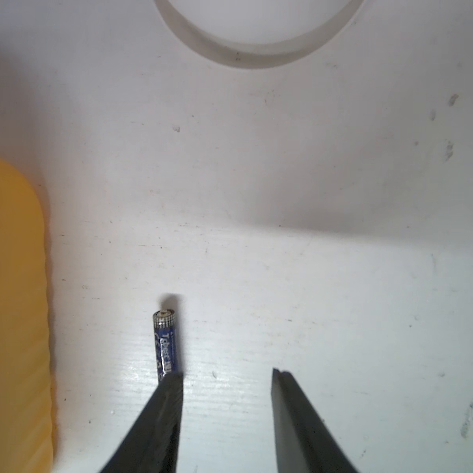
**Operator check: the blue battery at (165, 344) left or right of TCP?**
left

